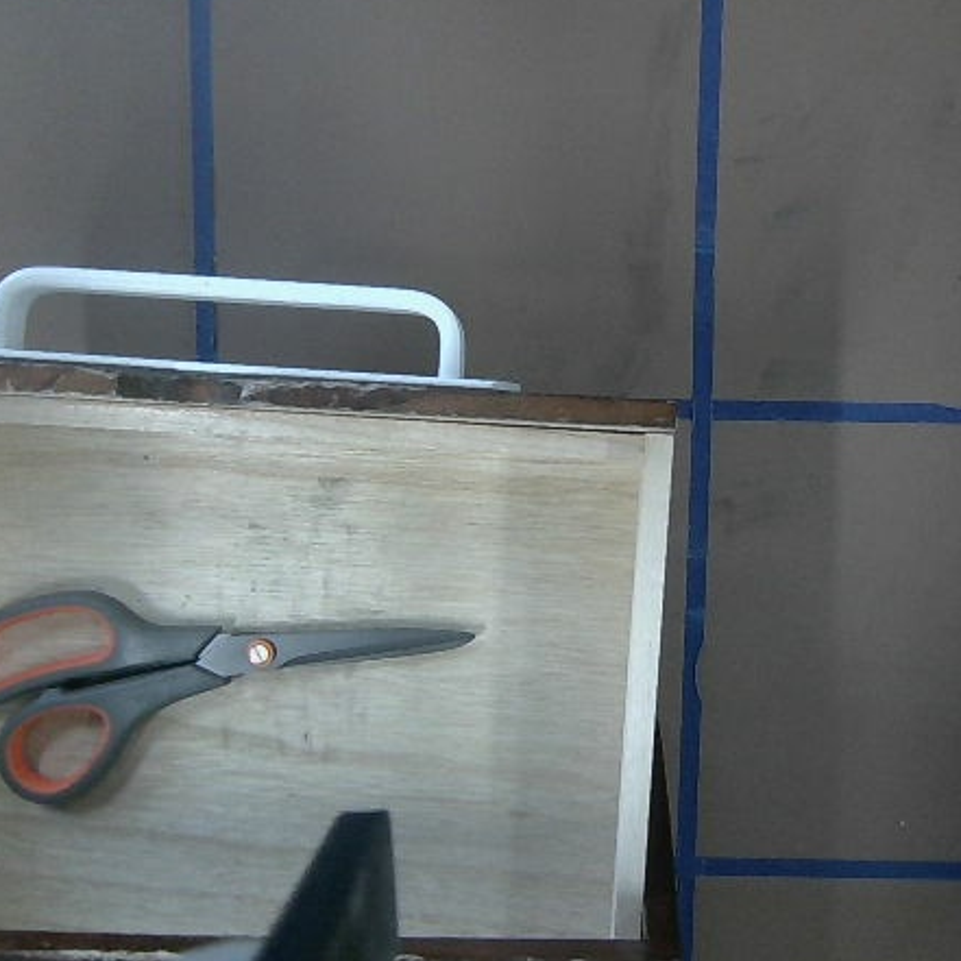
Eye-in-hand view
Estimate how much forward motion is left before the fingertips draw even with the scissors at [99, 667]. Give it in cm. 22.2 cm
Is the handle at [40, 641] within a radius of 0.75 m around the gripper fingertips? Yes
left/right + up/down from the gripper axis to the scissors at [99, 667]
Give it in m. Left 0.211 m, then down 0.043 m
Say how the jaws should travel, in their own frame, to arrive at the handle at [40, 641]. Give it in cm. Left 23.6 cm, then down 3.4 cm, then forward 22.7 cm
